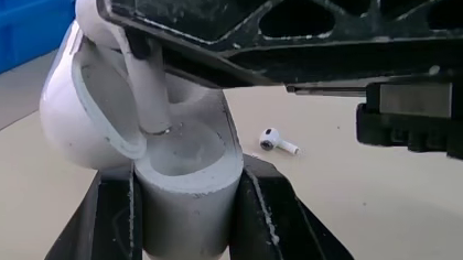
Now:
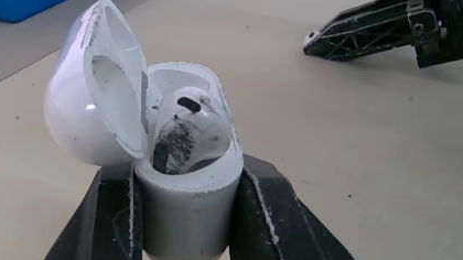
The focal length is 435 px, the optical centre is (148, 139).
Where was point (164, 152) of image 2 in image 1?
moved
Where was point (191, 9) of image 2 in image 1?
hidden
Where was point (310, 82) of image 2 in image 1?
hidden
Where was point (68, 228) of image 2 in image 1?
on the gripper
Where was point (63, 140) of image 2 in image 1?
on the gripper
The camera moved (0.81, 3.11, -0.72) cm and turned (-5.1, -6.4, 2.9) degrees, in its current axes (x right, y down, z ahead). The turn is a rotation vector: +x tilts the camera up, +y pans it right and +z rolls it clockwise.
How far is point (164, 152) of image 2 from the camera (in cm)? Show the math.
Same point in image 1: it moved, so can't triangulate
Depth ≈ 7.5 cm
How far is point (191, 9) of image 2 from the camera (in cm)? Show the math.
Same point in image 1: hidden, so can't triangulate
Depth ≈ 41.6 cm
